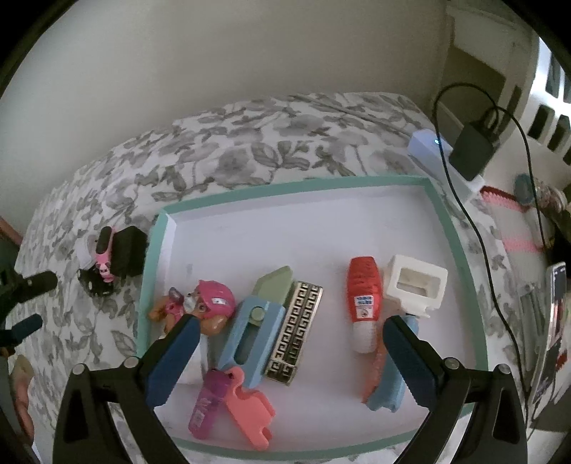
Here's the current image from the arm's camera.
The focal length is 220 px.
So how far away from us is point column 152, row 324 in this picture? In cm, please.
Answer:
16.7 centimetres
Let me know the depth of point column 403, row 364. In cm, please.
Answer:
7.7 centimetres
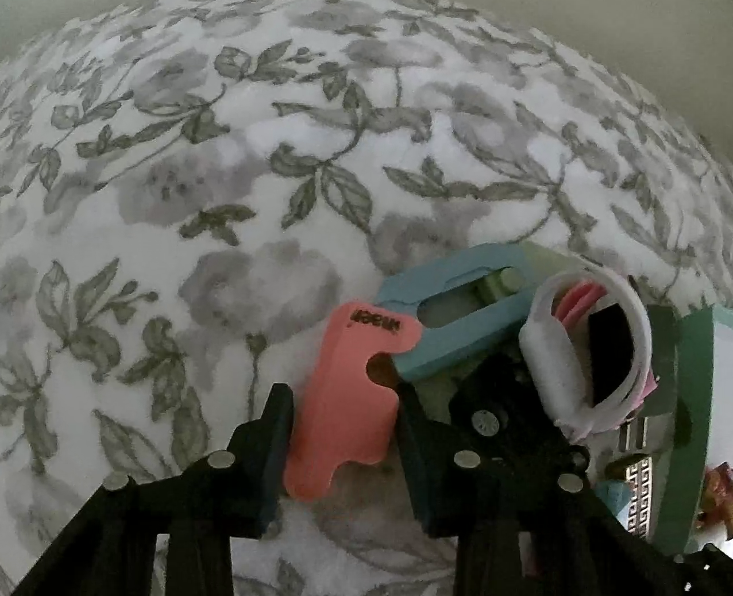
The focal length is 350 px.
So how far away from us is point column 426, row 518 in this picture? In cm, please.
Answer:
6.9 centimetres
Let me know the depth of point column 294, row 355. In cm, please.
Answer:
13.2 centimetres
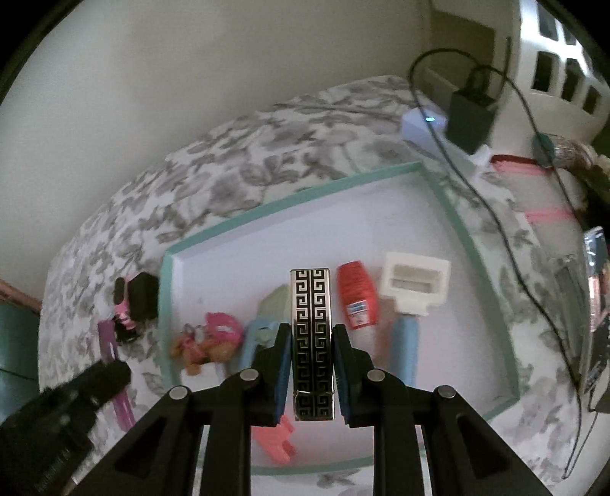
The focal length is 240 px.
So how far away from us is point column 490, row 265 in this picture? In cm, please.
Answer:
17.0 centimetres
Let me know the depth of point column 466, row 256. In cm, please.
Answer:
16.9 centimetres
